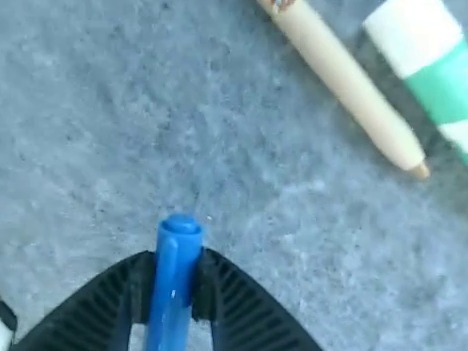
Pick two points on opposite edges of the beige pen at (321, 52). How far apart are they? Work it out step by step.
True size ≈ 1.1 cm
Opposite edges: (308, 63), (338, 39)
Size in pixels = √((338 - 308)² + (63 - 39)²) = 38 px
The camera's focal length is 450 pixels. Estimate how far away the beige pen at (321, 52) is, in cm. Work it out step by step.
Depth = focal length × true size / size in pixels = 450 × 1.1 / 38 = 13.0 cm
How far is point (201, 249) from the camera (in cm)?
12.6
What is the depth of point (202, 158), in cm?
15.3
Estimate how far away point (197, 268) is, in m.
0.12
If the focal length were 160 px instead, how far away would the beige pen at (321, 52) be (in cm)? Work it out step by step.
Depth = focal length × true size / size in pixels = 160 × 1.1 / 38 = 4.6 cm
